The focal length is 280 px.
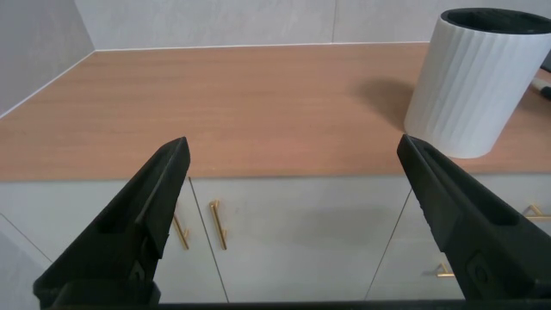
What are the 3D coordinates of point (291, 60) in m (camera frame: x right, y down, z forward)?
(0.048, -0.285, 0.821)

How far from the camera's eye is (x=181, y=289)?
0.870 metres

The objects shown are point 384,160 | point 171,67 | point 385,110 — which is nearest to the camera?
point 384,160

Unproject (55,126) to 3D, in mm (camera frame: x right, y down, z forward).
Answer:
(-463, -67, 585)

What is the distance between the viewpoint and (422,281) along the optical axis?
790mm

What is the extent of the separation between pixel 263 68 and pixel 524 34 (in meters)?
0.564

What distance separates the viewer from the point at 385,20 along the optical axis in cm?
87.5

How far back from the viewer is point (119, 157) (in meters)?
0.495

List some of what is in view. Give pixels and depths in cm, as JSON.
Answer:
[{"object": "holder", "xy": [478, 82], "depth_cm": 38.4}]

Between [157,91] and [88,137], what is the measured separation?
0.206 metres

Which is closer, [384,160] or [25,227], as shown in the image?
[384,160]

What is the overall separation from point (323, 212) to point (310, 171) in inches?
5.22

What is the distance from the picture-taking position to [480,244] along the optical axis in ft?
0.260

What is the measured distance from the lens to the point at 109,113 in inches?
24.29

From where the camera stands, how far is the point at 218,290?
0.864m

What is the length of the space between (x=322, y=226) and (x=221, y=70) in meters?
0.498

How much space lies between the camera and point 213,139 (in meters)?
0.526

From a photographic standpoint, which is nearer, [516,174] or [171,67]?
[516,174]
